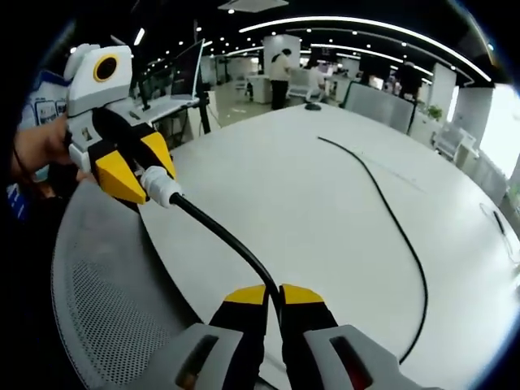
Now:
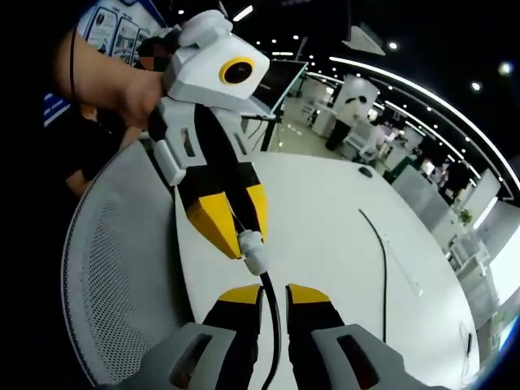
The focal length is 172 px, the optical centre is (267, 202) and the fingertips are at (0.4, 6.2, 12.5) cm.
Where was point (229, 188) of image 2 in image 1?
[125, 146]
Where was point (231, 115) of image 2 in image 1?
[124, 102]
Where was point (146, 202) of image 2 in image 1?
[112, 223]
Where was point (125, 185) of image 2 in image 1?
[86, 215]
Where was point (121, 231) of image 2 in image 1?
[95, 253]
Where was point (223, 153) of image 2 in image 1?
[117, 126]
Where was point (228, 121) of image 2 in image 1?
[122, 107]
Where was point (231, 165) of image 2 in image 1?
[125, 130]
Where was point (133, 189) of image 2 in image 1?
[95, 216]
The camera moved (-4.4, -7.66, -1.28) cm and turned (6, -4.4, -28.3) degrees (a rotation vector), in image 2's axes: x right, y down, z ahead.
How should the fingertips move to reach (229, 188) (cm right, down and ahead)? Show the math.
In image 1: (125, 146)
Lens distortion: too large to triangulate
Depth by eye ≈ 13.4 cm
Right of the camera = (x − centre x) × depth ÷ focal length = (229 − 267) × 13.4 ÷ 172 = -3.0 cm
Down from the camera = (y − centre y) × depth ÷ focal length = (188 − 202) × 13.4 ÷ 172 = -1.1 cm
Offset = (right, down, depth) − fingertips = (-3.0, -1.1, 13.4) − (0.4, 6.2, 12.5) = (-3.4, -7.3, 0.9) cm
Between the fingers? no
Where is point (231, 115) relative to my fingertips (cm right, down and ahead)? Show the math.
In image 1: (124, 102)
Lens distortion: too large to triangulate
Depth by eye ≈ 14.9 cm
Right of the camera ≈ -3.5 cm
Down from the camera ≈ -8.4 cm
Offset = (right, down, depth) − fingertips = (-3.5, -8.4, 14.9) − (0.4, 6.2, 12.5) = (-3.9, -14.6, 2.4) cm
Between the fingers? no
